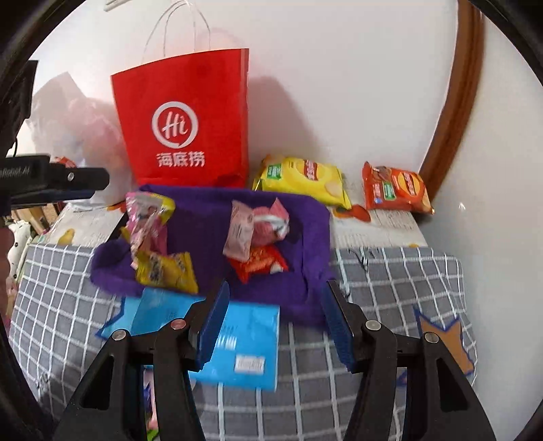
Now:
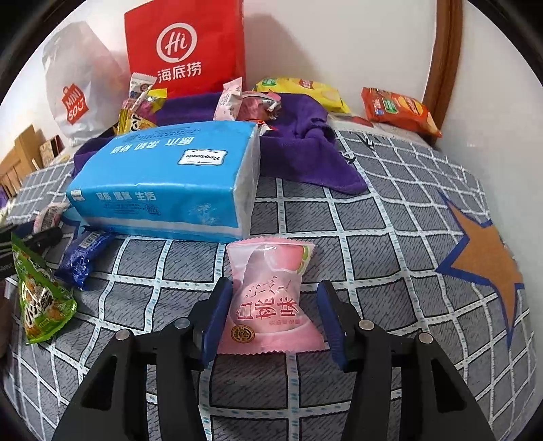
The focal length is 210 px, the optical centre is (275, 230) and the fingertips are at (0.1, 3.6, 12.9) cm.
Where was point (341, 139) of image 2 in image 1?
[340, 265]
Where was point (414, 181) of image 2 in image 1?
[395, 304]
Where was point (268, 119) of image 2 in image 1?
[277, 241]
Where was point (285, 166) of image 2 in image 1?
[296, 320]
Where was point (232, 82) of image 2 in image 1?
[242, 205]
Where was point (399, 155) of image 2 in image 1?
[389, 270]
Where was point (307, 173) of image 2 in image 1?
[312, 325]
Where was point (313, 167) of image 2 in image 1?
[316, 323]
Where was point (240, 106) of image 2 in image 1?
[251, 236]
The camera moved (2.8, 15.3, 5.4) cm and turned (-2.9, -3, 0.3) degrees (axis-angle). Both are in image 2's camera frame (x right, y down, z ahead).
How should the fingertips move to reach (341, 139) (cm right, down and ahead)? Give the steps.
Match in image 1: (340, 265)
Lens distortion: too large to triangulate
Estimated depth ≈ 24.3 cm
Right of the camera ≈ 8.4 cm
Down from the camera ≈ -11.8 cm
Offset = (right, down, depth) - fingertips = (8.4, -11.8, 24.3) - (0.1, 3.6, 12.9) = (8.3, -15.4, 11.4) cm
Between the fingers? no
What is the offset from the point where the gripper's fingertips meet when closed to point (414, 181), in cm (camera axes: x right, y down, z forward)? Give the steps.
Match in image 1: (395, 304)
Lens distortion: too large to triangulate
Estimated depth ≈ 20.3 cm
Right of the camera ≈ 16.3 cm
Down from the camera ≈ -5.8 cm
Offset = (right, down, depth) - fingertips = (16.3, -5.8, 20.3) - (0.1, 3.6, 12.9) = (16.2, -9.4, 7.4) cm
Between the fingers? no
